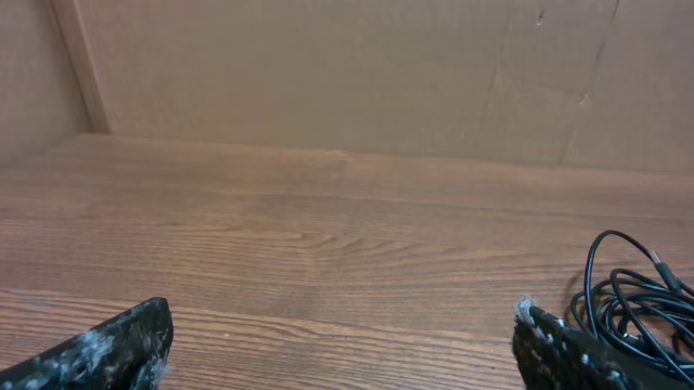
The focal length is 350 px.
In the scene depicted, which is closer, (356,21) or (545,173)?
(356,21)

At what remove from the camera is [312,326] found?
29.8 cm

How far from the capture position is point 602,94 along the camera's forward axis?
547 millimetres

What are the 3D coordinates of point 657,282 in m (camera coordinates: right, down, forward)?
(0.317, 0.089, 0.357)

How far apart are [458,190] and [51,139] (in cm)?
69.3

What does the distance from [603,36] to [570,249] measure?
0.336 meters

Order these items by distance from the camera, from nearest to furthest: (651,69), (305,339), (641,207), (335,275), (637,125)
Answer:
(305,339), (335,275), (641,207), (651,69), (637,125)

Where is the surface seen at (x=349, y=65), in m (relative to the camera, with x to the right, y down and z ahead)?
(0.003, -0.208, 0.561)

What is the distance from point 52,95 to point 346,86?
1.677 ft

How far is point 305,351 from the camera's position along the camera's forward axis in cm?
27.7

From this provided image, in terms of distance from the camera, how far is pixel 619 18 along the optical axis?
497 mm

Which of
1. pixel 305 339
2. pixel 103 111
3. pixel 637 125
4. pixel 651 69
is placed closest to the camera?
pixel 305 339

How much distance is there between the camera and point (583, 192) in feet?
1.705

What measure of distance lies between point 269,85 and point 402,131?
0.238m

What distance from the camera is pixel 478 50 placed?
0.533 meters

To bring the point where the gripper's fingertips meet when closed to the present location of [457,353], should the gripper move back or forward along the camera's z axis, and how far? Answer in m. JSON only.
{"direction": "forward", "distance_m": 0.184}

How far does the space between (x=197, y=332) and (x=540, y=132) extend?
576 mm

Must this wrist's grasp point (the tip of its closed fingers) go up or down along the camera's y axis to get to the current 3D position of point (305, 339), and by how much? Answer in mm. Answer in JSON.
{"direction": "down", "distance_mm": 84}

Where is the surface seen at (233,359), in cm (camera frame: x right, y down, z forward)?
(-8.8, 12.6, 26.9)

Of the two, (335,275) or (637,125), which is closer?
(335,275)

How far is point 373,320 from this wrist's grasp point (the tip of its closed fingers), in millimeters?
224

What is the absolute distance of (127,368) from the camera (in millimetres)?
77

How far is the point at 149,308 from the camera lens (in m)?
0.085

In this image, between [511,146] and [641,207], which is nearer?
[641,207]

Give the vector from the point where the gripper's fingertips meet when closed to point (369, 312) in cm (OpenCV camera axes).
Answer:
(2.0, 7.0, 21.7)

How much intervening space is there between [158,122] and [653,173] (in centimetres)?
86.5

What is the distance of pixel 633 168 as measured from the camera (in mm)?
598
